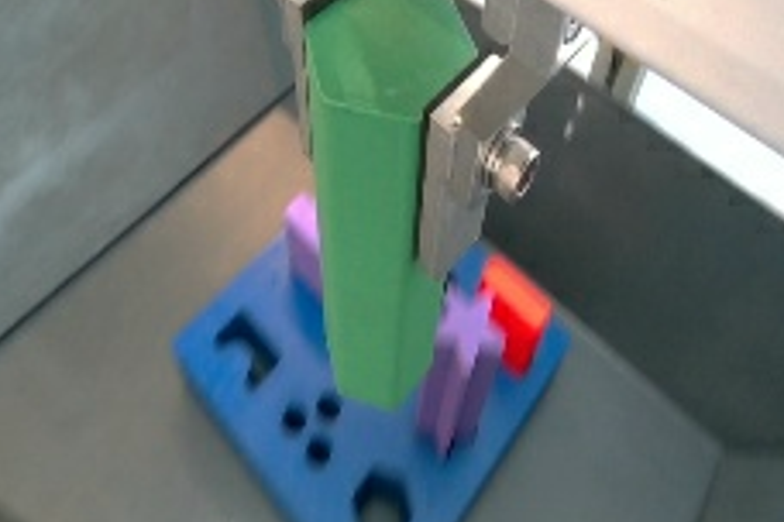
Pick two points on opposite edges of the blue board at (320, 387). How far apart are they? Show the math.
True size ≈ 23.6 cm
Edges: (204, 313), (480, 489)
Size in pixels = sqrt((480 - 204)^2 + (489 - 313)^2) = 327 px
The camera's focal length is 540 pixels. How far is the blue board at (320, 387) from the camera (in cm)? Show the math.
Depth = focal length * true size / size in pixels = 540 * 23.6 / 327 = 39.0 cm
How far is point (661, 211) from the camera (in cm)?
40.5
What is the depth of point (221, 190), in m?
0.557
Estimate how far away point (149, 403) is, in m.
0.456
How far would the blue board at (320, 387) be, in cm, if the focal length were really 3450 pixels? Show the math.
Depth = focal length * true size / size in pixels = 3450 * 23.6 / 327 = 249.0 cm
